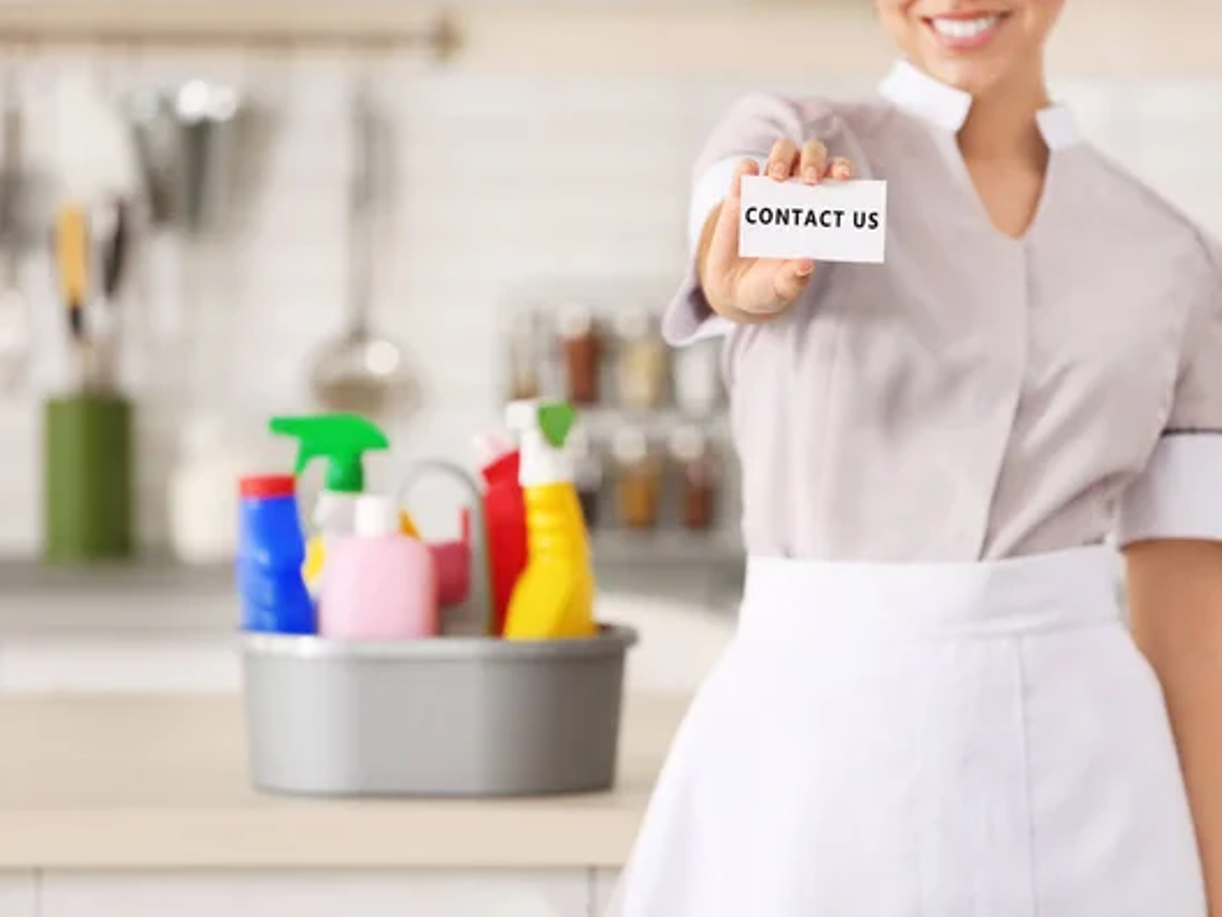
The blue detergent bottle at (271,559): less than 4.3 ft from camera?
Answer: Nope.
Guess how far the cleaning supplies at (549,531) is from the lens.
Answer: 10.2 ft.
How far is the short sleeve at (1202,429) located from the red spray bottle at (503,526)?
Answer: 2.1 ft.
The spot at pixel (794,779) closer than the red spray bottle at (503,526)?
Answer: Yep.
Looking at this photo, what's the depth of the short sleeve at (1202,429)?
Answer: 9.5 ft.
